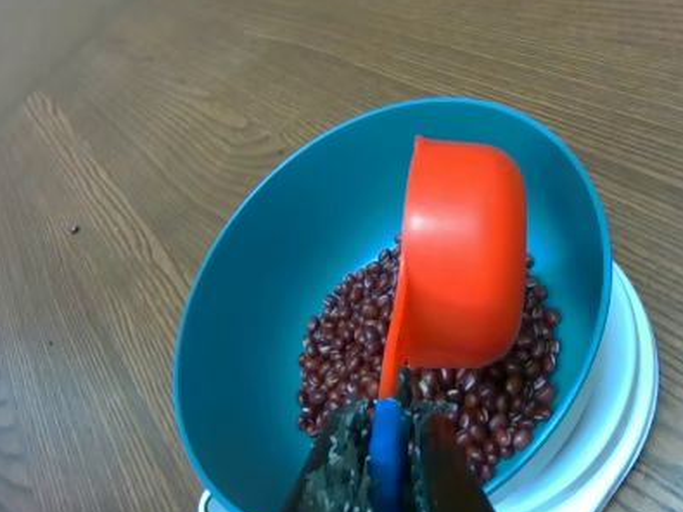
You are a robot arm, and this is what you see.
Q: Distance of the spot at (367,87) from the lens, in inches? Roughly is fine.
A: Around 17 inches.
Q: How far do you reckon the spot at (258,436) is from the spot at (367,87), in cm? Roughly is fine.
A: Somewhere around 29 centimeters.
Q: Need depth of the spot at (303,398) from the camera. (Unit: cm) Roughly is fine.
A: The spot at (303,398) sits about 25 centimeters away.
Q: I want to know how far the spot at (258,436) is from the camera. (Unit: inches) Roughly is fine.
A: The camera is 9 inches from the spot at (258,436).
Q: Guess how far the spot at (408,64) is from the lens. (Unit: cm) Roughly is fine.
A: 42 centimeters from the camera.
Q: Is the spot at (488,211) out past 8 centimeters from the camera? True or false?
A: true
